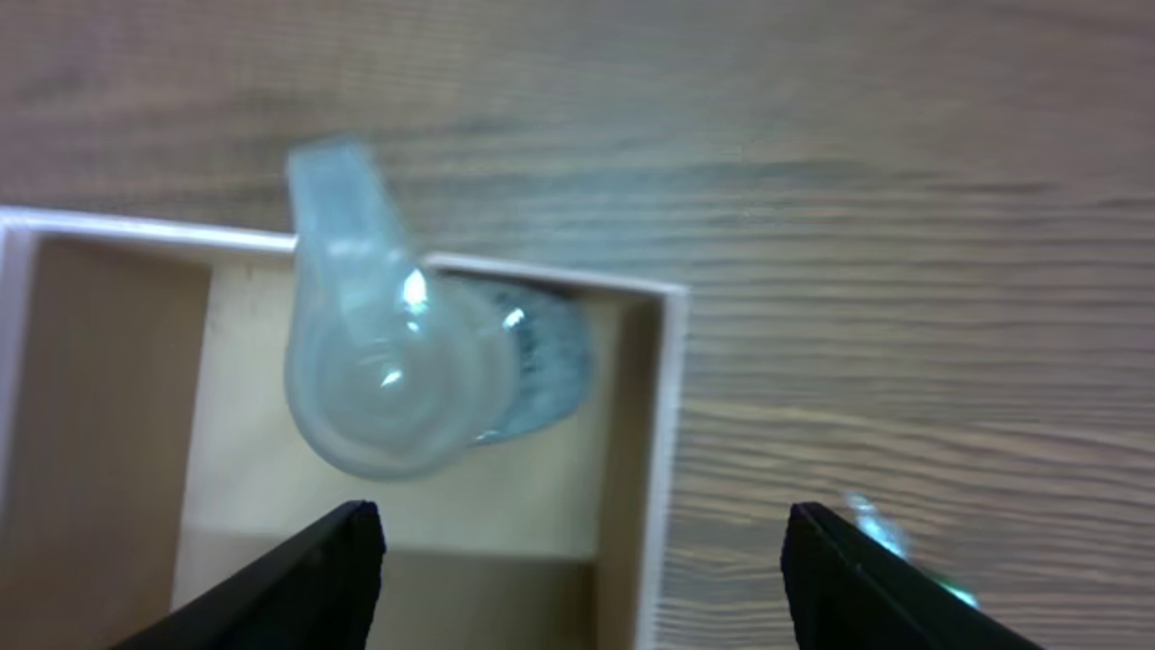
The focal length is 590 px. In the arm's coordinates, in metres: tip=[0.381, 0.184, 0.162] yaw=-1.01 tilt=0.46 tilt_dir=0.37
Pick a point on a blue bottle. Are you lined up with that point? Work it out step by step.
Blue bottle: at (388, 369)
Spot straight below the gripper: (537, 409)
Error right in the image ≈ -0.031 m
Error up in the image ≈ 0.026 m
Image right, in the arm's axes = (cos(yaw), sin(yaw)) = (cos(-1.01), sin(-1.01)) = (0.532, -0.847)
Image up, in the arm's axes = (-sin(yaw), cos(yaw)) = (0.847, 0.532)
Move = error right × image right + error up × image up = -0.031 × (0.532, -0.847) + 0.026 × (0.847, 0.532) = (0.006, 0.040) m
Goal = tip + move = (0.381, 0.184) + (0.006, 0.040) = (0.387, 0.224) m
Length of the move = √(0.006² + 0.040²) = 0.040 m
Lined up (within 0.02 m)? 0.040 ≥ 0.02, so no
